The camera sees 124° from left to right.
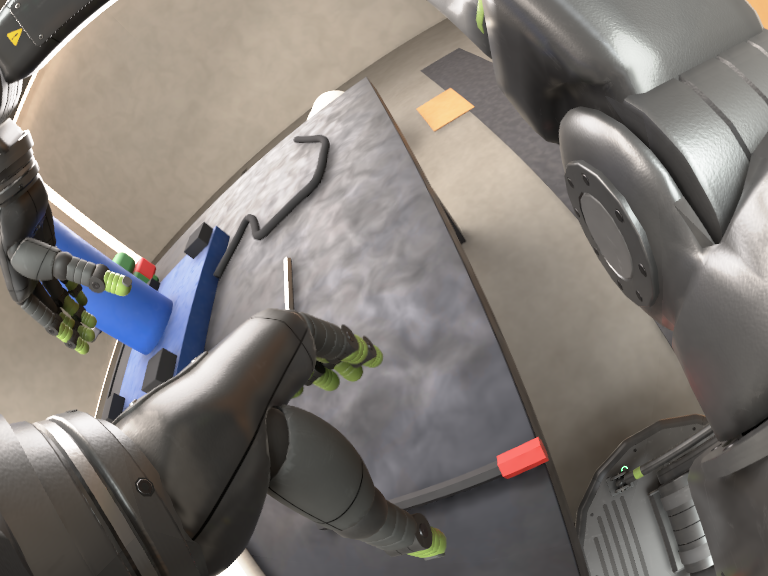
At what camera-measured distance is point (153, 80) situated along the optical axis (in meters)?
3.950

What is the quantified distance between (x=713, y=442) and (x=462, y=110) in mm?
2449

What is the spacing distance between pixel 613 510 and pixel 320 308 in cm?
78.6

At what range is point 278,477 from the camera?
84mm

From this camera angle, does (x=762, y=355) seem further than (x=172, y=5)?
No

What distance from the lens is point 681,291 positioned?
7.2 centimetres

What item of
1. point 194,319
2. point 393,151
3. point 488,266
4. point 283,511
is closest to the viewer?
point 283,511

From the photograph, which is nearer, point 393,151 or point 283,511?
point 283,511

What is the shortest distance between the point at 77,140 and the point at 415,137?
5.996 metres

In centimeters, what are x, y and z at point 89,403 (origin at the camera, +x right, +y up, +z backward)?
(-477.4, -187.2, -413.8)

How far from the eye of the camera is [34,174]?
16.3cm

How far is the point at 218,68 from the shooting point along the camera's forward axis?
13.531 feet

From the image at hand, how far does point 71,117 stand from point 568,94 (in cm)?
711.1

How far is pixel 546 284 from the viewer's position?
1.276 m

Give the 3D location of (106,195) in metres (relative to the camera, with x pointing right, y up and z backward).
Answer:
(-5.190, 1.730, -5.058)

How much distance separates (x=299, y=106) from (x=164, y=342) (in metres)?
5.065

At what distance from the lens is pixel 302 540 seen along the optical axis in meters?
0.346

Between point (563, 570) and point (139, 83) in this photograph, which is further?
point (139, 83)

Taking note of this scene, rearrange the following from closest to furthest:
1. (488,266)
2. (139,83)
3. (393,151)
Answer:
(393,151) → (488,266) → (139,83)

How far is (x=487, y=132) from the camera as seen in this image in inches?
79.07

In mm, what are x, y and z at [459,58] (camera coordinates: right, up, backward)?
(736, 2236, -2904)

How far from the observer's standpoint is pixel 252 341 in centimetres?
10.8
